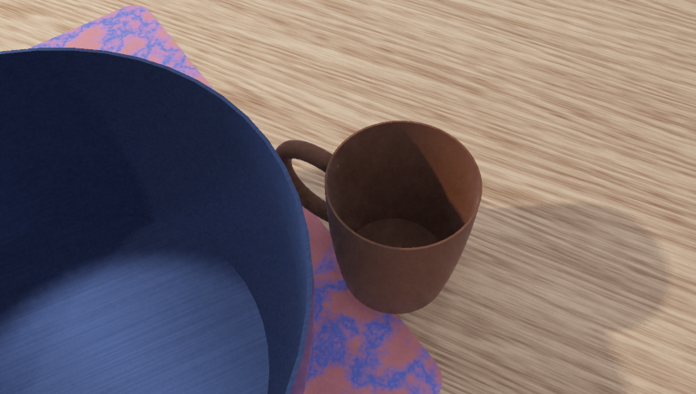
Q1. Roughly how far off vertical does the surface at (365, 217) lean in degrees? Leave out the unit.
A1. 8

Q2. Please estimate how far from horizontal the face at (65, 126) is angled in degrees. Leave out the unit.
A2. 78

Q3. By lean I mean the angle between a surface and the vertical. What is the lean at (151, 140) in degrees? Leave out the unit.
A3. 12

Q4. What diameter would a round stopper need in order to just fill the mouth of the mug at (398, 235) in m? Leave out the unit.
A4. 0.072

